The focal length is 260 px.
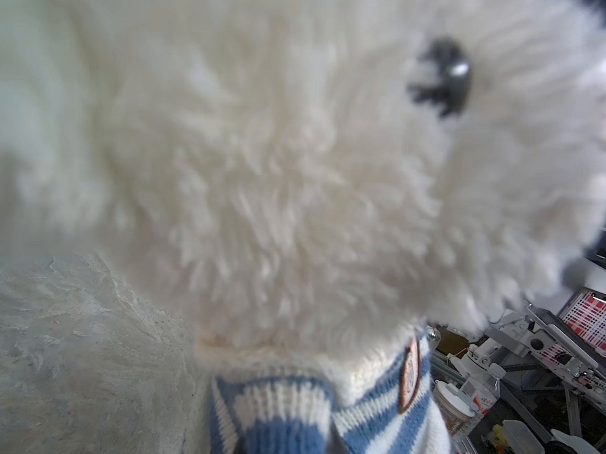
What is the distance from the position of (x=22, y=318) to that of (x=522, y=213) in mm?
621

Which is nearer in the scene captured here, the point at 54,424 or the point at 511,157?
the point at 511,157

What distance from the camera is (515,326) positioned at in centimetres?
66.9

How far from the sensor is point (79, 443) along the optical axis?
29.4cm

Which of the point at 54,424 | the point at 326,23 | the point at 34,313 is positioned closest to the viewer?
the point at 326,23

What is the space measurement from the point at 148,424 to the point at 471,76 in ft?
1.629

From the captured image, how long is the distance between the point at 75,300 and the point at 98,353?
13.7 centimetres

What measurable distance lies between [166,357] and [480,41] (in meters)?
0.579

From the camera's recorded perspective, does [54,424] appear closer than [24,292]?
Yes

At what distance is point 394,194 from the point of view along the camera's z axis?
6.1cm

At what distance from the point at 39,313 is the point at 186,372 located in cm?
26.5

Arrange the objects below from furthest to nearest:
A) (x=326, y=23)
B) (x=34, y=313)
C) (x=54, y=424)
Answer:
1. (x=34, y=313)
2. (x=54, y=424)
3. (x=326, y=23)

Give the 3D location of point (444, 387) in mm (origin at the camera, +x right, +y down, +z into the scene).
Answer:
(358, 384, 666)

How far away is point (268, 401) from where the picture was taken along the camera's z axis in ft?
0.215

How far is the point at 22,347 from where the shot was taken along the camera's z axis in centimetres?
35.3

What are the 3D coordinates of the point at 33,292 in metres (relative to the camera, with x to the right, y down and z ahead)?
(-0.493, 0.111, 0.442)

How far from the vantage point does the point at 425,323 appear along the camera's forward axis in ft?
0.245

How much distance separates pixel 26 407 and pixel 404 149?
19.55 inches

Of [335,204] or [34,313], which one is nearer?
[335,204]

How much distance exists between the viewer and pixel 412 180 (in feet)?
0.202

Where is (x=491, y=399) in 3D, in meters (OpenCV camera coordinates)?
(0.483, 0.417, 0.677)

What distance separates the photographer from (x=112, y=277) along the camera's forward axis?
0.586 meters

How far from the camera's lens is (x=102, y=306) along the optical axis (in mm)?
498
